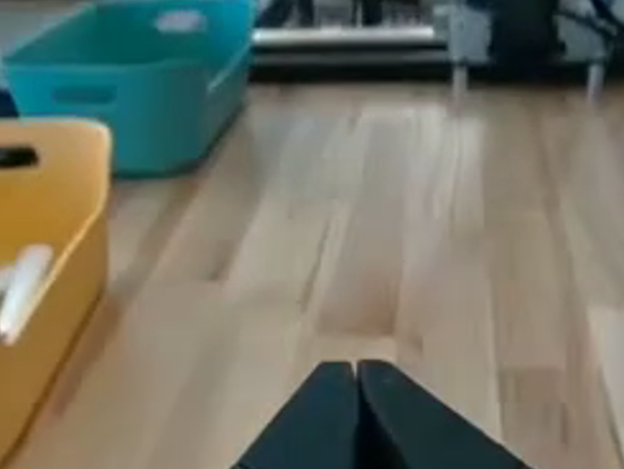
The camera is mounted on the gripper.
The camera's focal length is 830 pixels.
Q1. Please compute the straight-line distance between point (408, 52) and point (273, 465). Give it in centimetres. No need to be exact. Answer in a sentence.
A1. Going straight from point (408, 52) to point (273, 465) covers 68 cm.

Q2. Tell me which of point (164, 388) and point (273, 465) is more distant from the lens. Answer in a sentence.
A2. As for point (164, 388) and point (273, 465), the farther away is point (164, 388).

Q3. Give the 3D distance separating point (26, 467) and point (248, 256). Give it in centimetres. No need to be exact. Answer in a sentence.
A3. The 3D distance between point (26, 467) and point (248, 256) comes to 18 cm.

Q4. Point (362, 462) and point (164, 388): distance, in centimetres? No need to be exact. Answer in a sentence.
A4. As the crow flies, point (362, 462) to point (164, 388) is 28 cm.

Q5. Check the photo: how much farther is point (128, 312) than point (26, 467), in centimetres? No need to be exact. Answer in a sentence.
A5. Subtracting the depth of point (26, 467) from that of point (128, 312) gives 10 cm.

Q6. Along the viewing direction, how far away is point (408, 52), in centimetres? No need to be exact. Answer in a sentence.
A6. From the lens, point (408, 52) is about 73 cm away.

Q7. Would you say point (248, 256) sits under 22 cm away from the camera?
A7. no

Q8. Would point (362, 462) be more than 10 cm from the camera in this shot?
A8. no

